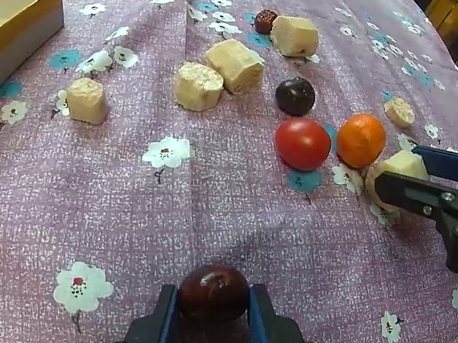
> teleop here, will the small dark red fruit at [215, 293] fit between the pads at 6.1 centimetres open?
yep
